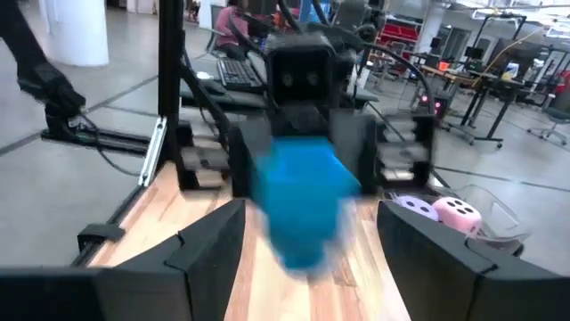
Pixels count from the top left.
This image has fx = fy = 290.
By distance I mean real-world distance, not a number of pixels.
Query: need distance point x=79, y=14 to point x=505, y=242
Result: 494.7 centimetres
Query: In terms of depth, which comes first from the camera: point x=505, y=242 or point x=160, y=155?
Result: point x=505, y=242
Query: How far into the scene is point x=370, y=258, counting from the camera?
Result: 53.7 centimetres
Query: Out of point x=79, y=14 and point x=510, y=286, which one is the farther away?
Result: point x=79, y=14
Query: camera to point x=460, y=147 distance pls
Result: 425.7 centimetres
